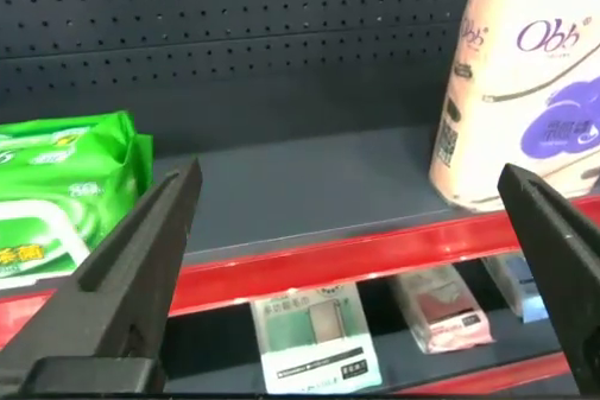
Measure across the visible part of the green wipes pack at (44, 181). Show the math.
Actual size ≈ 10.7 cm
Opposite edges: (39, 119), (54, 277)
Size in the image = √((54 - 39)² + (277 - 119)²) = 159 px
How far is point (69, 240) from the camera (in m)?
0.253
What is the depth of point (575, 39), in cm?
24.4
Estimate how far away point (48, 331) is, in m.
0.072
